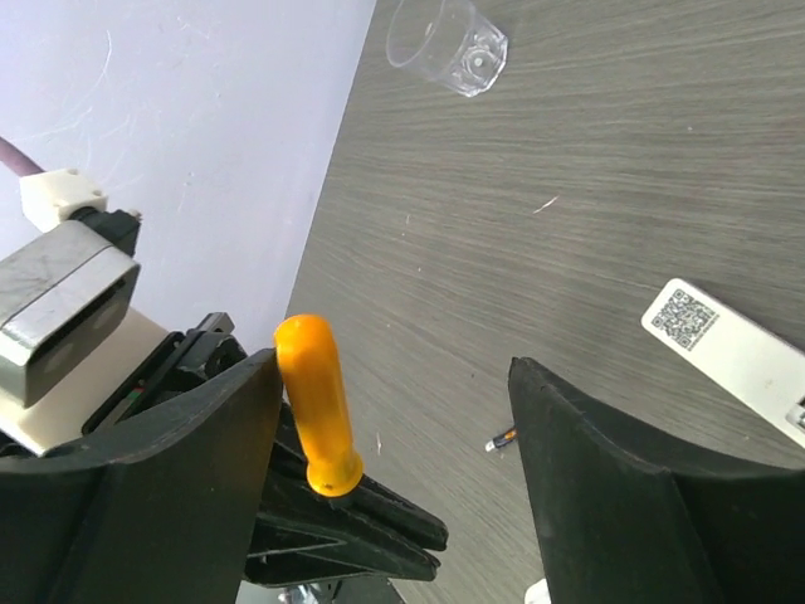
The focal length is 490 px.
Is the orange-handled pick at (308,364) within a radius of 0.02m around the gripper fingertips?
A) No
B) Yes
A
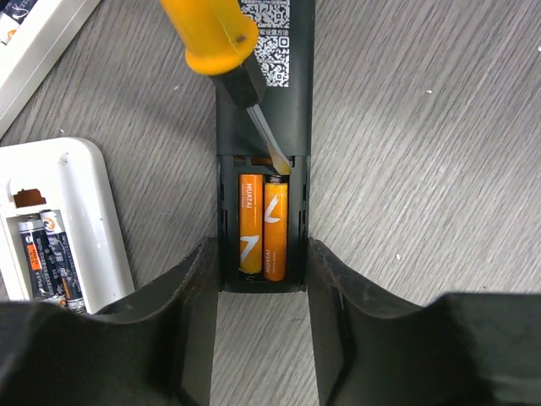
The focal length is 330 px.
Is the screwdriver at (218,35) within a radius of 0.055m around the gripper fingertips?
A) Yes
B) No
B
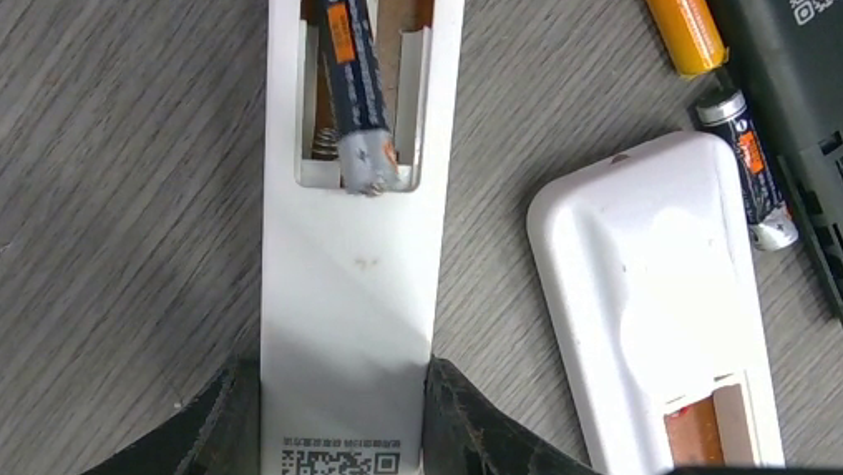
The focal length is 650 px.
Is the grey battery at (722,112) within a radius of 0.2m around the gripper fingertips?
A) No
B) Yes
B
